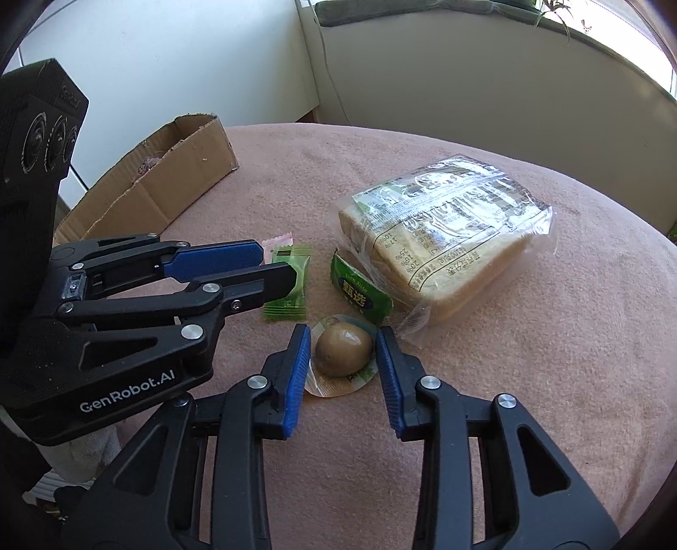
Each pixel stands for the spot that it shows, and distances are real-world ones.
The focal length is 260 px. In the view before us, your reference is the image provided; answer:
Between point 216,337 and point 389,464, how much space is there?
9.0 cm

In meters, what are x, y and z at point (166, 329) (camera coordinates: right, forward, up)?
(-0.052, 0.064, -0.019)

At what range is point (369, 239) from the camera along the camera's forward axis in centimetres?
12.6

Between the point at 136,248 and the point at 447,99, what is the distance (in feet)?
2.052

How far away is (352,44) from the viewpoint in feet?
1.492

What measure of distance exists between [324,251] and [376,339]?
72 mm

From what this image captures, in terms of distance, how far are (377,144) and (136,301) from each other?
0.233 m

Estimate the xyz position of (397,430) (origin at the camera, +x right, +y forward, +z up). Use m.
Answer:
(0.017, 0.065, -0.048)

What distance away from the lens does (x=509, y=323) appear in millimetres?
117

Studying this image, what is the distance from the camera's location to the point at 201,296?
8.5 centimetres

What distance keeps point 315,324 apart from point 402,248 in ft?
0.202

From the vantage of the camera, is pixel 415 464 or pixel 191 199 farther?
pixel 191 199

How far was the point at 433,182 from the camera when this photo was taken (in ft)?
0.442

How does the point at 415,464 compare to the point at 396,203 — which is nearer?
the point at 415,464

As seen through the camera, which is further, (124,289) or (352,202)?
(352,202)

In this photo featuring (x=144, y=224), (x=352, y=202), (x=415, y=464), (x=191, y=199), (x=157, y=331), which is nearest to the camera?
(x=157, y=331)

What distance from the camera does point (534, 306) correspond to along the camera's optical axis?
4.63 inches

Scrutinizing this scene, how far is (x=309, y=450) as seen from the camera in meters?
0.098

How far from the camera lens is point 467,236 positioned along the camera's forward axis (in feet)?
0.350

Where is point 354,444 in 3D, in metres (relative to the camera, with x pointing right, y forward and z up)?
(0.007, 0.098, -0.080)

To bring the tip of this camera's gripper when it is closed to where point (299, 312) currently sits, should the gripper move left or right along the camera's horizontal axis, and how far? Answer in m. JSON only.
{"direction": "left", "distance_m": 0.023}

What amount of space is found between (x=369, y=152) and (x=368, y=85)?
18.11 inches

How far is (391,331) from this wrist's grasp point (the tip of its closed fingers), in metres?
0.029

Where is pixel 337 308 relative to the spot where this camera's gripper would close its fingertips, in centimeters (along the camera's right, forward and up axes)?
(-0.2, 1.2, 1.4)

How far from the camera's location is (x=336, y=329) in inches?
4.65

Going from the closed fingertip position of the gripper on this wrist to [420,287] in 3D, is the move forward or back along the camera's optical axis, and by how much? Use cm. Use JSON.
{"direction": "back", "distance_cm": 2.2}

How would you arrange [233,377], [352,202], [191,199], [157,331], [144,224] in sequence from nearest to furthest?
[157,331]
[233,377]
[352,202]
[144,224]
[191,199]
